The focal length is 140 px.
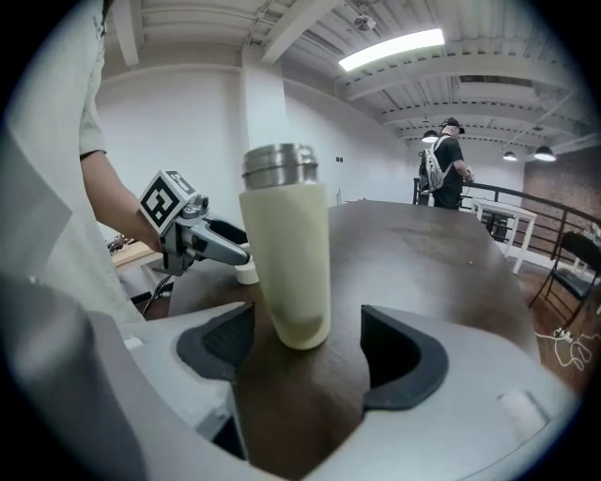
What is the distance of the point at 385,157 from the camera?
317.4 cm

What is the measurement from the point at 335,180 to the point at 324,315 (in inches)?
97.68

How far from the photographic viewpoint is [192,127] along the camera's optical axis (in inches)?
36.67

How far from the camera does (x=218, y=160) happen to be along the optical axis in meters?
1.195

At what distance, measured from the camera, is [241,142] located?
50.05 inches

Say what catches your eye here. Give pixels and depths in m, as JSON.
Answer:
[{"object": "bottle", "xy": [287, 253], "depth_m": 0.075}]

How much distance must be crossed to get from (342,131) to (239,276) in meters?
2.854

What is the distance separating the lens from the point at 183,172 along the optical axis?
1.021m

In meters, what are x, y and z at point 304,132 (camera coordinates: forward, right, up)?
(1.714, 0.001, 1.486)

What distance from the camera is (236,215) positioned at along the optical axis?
1465mm

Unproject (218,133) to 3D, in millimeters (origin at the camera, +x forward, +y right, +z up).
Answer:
(1106, -874, 1063)

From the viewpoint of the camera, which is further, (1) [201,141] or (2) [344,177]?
(2) [344,177]

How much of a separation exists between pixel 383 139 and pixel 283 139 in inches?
126.49

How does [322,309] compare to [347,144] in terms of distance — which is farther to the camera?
[347,144]

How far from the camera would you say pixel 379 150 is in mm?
2962

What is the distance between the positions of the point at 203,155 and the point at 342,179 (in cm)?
211.5

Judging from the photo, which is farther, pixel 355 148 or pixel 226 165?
pixel 355 148

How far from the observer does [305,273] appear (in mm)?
80
